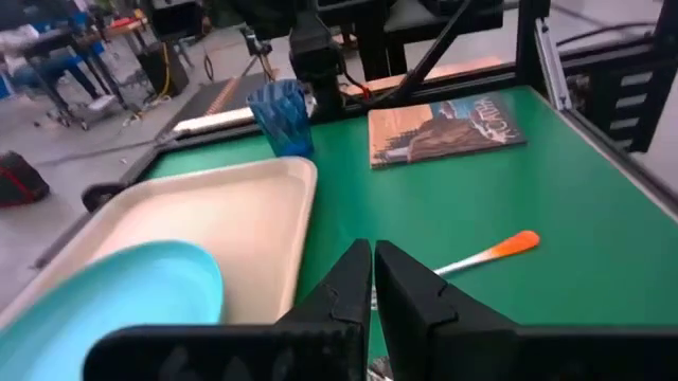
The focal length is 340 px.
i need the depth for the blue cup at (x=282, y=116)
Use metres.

Estimated at 0.521 m.

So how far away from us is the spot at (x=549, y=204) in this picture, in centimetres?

Depth: 37.0 cm.

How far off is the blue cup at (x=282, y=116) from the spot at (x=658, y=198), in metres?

I get 0.464 m.

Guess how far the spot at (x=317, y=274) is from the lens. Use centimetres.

Maybe 37.0 cm.

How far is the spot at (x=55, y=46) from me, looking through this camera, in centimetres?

384.6 cm or so.

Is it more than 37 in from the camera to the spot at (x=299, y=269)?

no

